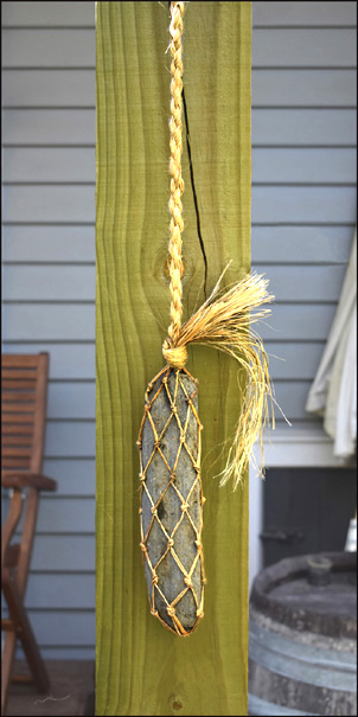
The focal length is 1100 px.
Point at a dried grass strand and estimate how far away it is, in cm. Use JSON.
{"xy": [248, 353], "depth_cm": 92.6}
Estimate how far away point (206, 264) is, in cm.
93.6
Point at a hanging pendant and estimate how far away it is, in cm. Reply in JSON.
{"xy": [173, 499], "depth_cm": 87.9}
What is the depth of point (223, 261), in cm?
93.6
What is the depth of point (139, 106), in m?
0.92
